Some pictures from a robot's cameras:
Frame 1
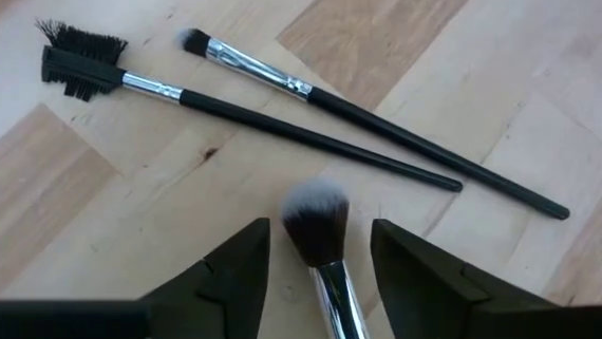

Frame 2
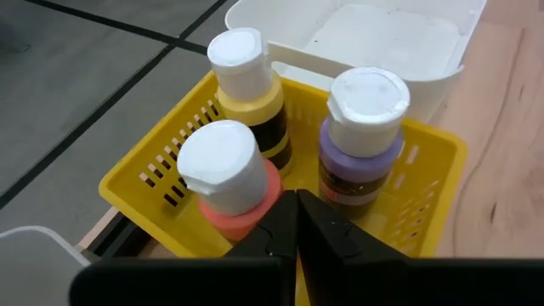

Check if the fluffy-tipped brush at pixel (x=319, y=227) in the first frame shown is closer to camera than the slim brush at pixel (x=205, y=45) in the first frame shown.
yes
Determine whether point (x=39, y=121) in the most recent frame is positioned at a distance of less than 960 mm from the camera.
no
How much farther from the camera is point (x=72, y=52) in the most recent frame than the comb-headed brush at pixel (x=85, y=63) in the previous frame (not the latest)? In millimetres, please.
1874
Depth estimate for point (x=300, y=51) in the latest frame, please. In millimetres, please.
142
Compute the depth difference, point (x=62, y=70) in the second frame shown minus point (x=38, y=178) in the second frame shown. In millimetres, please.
499
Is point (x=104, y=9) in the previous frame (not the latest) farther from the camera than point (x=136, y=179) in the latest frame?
no
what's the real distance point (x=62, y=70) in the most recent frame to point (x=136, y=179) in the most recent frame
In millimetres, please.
2286
